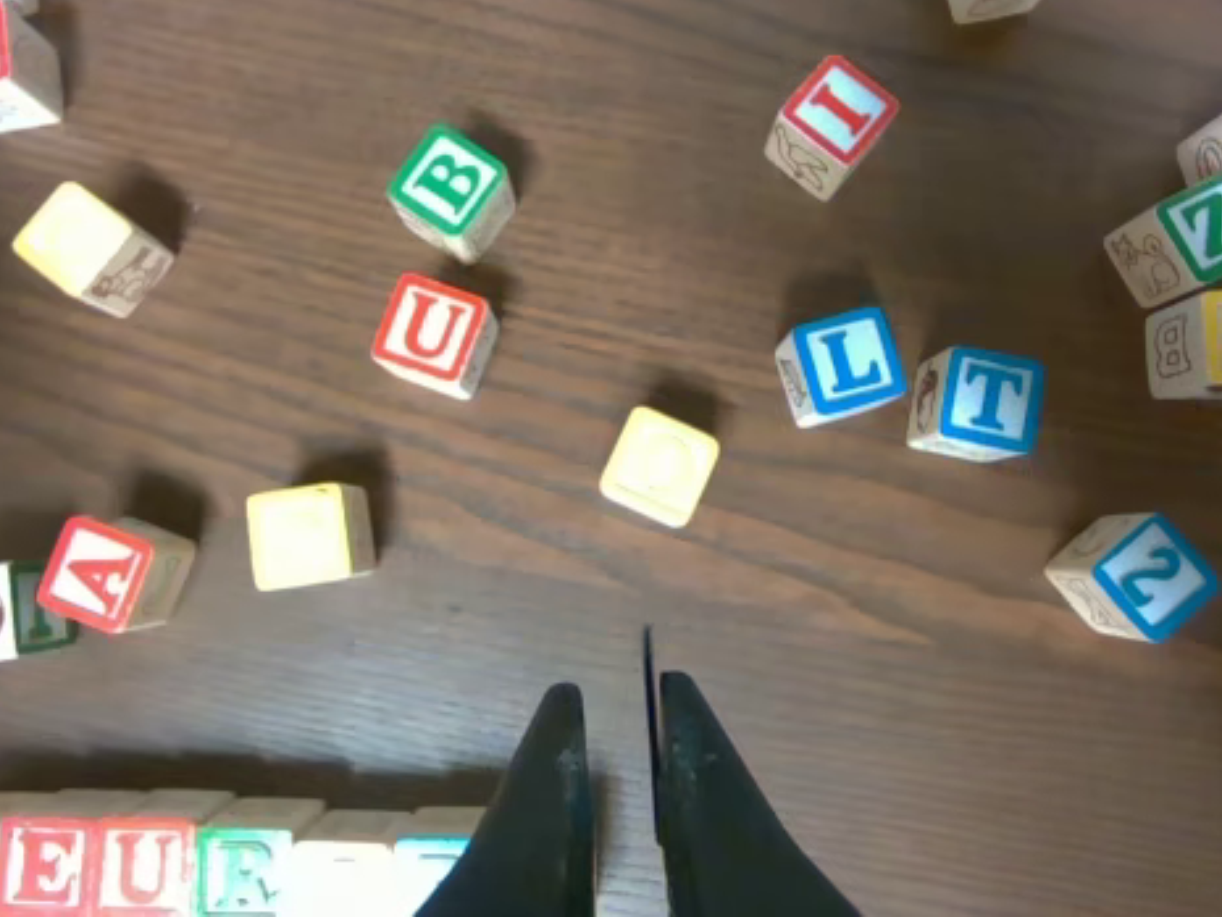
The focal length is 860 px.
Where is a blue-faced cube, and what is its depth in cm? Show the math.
Location: (978, 403)
Edge pixels: (967, 457), (985, 351)
Apparent size = √((985 − 967)² + (457 − 351)²) = 108 px
True size ≈ 3.4 cm
Depth = focal length × true size / apparent size = 860 × 3.4 / 108 = 27.1 cm
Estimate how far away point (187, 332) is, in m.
0.304
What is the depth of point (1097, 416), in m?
0.296
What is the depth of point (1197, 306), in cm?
27.2
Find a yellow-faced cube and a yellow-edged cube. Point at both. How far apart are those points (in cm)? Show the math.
Yellow-faced cube: at (663, 461), depth ≈ 26.6 cm
Yellow-edged cube: at (85, 245), depth ≈ 27.6 cm
Difference in the image plane ≈ 20.0 cm
Depth difference = 27.6 − 26.6 = 1.0 cm
Total distance = √(difference in the image plane² + depth difference²) = √(20.0² + 1.0²) = 20.0 cm
